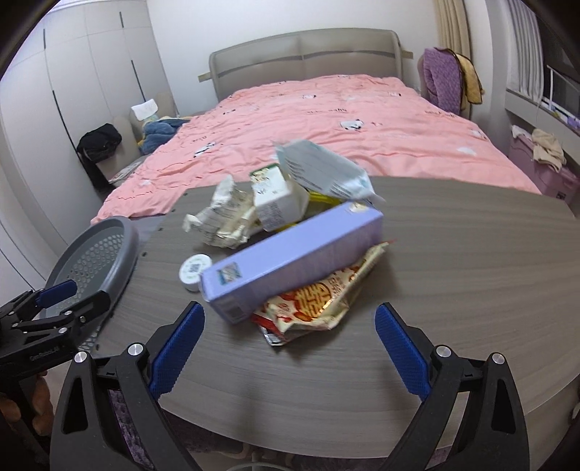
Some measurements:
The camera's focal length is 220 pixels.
(1) How far away from the viewer does the lilac box at x=290, y=261 sit? Tell me briefly.
Solution: Its depth is about 153 millimetres.
(2) Camera distance of the spot at pixel x=363, y=238? Tell me briefly.
Solution: 173 millimetres, roughly.
